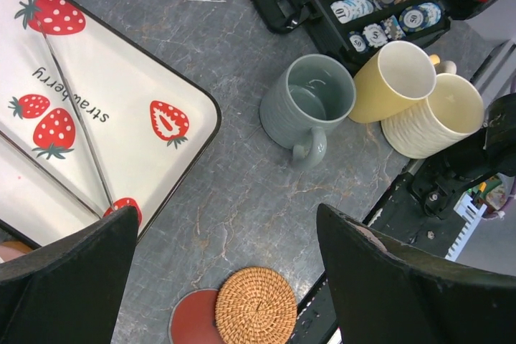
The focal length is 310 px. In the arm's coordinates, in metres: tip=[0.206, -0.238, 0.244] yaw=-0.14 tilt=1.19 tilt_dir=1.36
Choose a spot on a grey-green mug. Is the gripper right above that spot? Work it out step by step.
Grey-green mug: pixel (308, 102)
Where the gripper would land: (192, 245)
Error right in the image ≈ 0.154 m
Error up in the image ≈ 0.195 m
Image right, in the arm's axes = (cos(yaw), sin(yaw)) = (cos(-0.14), sin(-0.14)) = (0.990, -0.140)
Image up, in the arm's axes = (-sin(yaw), cos(yaw)) = (0.140, 0.990)
Move = error right × image right + error up × image up = 0.154 × (0.990, -0.140) + 0.195 × (0.140, 0.990) = (0.180, 0.171) m
New position = tip + move = (0.206, -0.238) + (0.180, 0.171) = (0.386, -0.067) m
Length of the move = √(0.180² + 0.171²) = 0.248 m
Lined up (within 0.02 m)? 0.248 ≥ 0.02, so no
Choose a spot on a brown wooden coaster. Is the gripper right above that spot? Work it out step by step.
Brown wooden coaster: pixel (255, 300)
Where the gripper would land: (192, 245)
Error right in the image ≈ 0.074 m
Error up in the image ≈ -0.062 m
Image right, in the arm's axes = (cos(yaw), sin(yaw)) = (cos(-0.14), sin(-0.14)) = (0.990, -0.140)
Image up, in the arm's axes = (-sin(yaw), cos(yaw)) = (0.140, 0.990)
Move = error right × image right + error up × image up = 0.074 × (0.990, -0.140) + (-0.062) × (0.140, 0.990) = (0.065, -0.072) m
New position = tip + move = (0.206, -0.238) + (0.065, -0.072) = (0.271, -0.310) m
Length of the move = √(0.065² + (-0.072)²) = 0.097 m
Lined up (within 0.02 m)? 0.097 ≥ 0.02, so no
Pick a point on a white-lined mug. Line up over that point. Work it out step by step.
White-lined mug: pixel (424, 129)
Where the gripper would land: (192, 245)
Error right in the image ≈ 0.295 m
Error up in the image ≈ 0.147 m
Image right, in the arm's axes = (cos(yaw), sin(yaw)) = (cos(-0.14), sin(-0.14)) = (0.990, -0.140)
Image up, in the arm's axes = (-sin(yaw), cos(yaw)) = (0.140, 0.990)
Move = error right × image right + error up × image up = 0.295 × (0.990, -0.140) + 0.147 × (0.140, 0.990) = (0.313, 0.104) m
New position = tip + move = (0.206, -0.238) + (0.313, 0.104) = (0.519, -0.134) m
Length of the move = √(0.313² + 0.104²) = 0.330 m
Already lined up (within 0.02 m)? 0.330 ≥ 0.02, so no
